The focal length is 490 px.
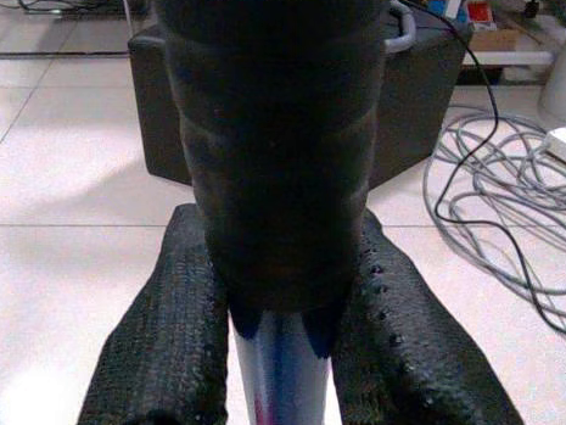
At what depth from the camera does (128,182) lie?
1.044 metres

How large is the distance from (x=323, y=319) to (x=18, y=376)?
31.46 inches

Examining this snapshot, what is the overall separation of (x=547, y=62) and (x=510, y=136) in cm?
27.4

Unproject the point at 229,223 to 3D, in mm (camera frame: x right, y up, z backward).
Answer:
(-7, -1, -64)

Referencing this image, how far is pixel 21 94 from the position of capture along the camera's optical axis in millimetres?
1272

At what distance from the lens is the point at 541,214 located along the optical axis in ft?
3.508

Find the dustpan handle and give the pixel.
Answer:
(274, 111)

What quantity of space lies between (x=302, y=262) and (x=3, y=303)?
2.944 ft

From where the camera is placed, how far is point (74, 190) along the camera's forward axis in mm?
1013

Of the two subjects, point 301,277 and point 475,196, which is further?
point 475,196

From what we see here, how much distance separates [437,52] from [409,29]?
8.6 centimetres

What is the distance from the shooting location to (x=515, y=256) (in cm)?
98.1

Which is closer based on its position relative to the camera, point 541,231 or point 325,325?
point 325,325

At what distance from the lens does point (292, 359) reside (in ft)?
0.272

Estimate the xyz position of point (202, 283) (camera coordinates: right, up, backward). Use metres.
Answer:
(-0.011, -0.009, -0.064)

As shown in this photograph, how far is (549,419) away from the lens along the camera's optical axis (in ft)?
2.479

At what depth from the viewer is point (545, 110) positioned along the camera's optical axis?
1.349 metres

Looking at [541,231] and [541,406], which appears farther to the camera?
[541,231]
